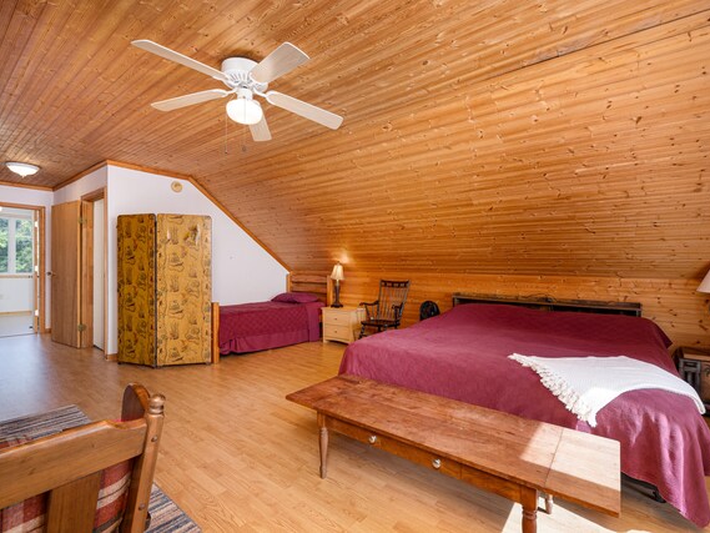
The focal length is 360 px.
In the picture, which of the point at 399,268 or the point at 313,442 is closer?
the point at 313,442

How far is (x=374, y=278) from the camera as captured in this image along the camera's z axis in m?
5.42

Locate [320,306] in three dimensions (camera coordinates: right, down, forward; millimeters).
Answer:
(-550, 631, 5718)

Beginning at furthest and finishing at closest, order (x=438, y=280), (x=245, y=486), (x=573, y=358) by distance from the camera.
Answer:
(x=438, y=280), (x=573, y=358), (x=245, y=486)

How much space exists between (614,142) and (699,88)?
50 cm

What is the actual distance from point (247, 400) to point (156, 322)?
1698mm

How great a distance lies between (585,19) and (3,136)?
4.99 m

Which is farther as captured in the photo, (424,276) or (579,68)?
(424,276)

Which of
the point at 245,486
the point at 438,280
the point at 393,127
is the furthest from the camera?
the point at 438,280

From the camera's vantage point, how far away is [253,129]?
8.26 feet

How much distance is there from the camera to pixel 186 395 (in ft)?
10.8

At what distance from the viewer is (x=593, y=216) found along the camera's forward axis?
10.1 feet

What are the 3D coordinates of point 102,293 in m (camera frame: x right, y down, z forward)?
(-3.38, 0.37, 4.86)

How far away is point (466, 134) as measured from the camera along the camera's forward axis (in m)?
2.85

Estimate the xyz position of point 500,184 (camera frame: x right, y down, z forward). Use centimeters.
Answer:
(127, -72, 313)

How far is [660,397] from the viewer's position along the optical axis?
1746mm

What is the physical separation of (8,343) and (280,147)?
5002 mm

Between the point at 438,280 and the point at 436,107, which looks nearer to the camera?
the point at 436,107

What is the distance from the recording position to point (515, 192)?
315cm

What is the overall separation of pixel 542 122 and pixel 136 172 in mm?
4609

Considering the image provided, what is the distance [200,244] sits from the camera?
4350mm

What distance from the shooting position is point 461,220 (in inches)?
147

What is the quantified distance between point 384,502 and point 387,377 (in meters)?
0.81
